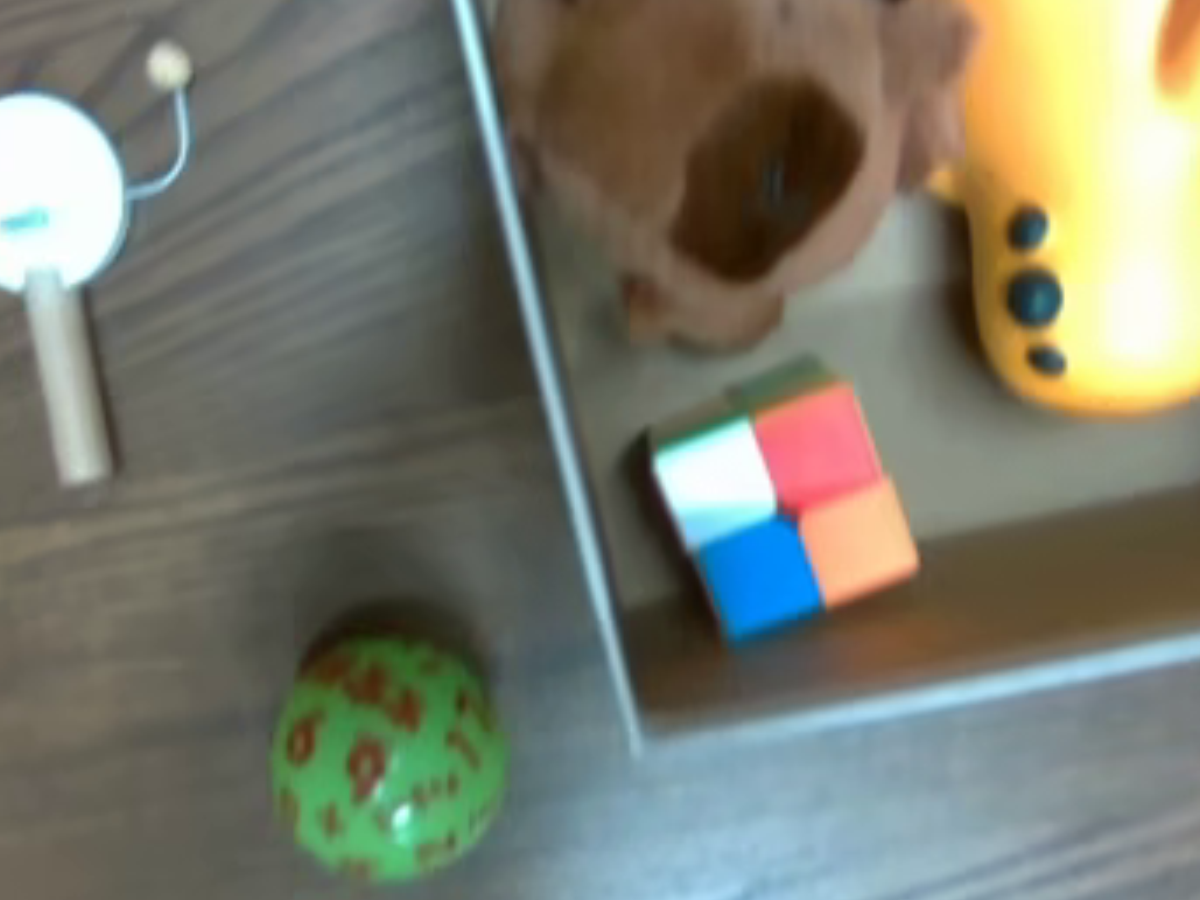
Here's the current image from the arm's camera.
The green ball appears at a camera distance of 28.5 cm.
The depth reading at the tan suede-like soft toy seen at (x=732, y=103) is 19.2 cm.
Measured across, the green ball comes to 6.0 cm.
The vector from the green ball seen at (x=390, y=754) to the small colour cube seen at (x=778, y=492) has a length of 11.5 cm.
